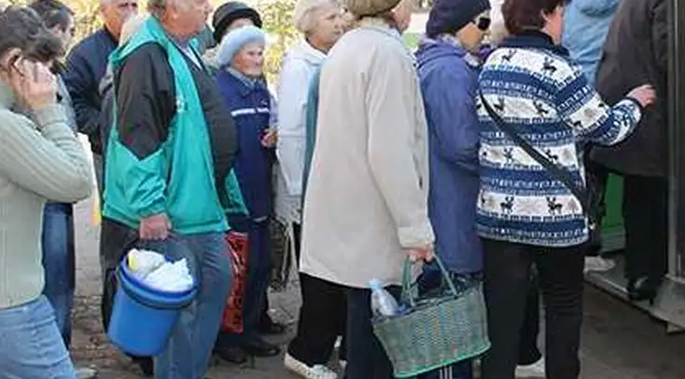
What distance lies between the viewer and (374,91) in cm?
440

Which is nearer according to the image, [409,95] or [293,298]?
[409,95]

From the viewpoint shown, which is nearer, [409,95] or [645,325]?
[409,95]

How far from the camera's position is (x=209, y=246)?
517 cm

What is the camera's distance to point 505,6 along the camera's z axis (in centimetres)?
464

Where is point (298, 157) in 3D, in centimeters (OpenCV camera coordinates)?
(-21, -15, 582)

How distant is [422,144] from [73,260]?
6.13 feet

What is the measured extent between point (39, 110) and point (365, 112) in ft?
4.43

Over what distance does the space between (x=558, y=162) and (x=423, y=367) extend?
0.91 m

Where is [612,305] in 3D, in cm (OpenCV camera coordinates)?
(158, 68, 716)

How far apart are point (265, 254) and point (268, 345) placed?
0.48 meters

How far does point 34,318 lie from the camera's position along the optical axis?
3.48 m

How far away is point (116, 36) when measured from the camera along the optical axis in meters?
6.29

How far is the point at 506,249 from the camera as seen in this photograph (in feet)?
15.5

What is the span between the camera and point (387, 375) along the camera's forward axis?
4795 mm

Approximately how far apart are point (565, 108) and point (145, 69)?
1643 mm

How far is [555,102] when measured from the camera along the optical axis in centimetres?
450

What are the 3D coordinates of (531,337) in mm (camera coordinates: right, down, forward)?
(876, 684, 5663)

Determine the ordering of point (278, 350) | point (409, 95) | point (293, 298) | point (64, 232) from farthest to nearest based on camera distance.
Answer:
point (293, 298), point (278, 350), point (64, 232), point (409, 95)

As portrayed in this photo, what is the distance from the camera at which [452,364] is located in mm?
5101

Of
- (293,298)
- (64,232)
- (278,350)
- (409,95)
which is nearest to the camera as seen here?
(409,95)

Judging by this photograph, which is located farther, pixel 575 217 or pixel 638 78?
pixel 638 78

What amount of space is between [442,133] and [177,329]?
54.9 inches
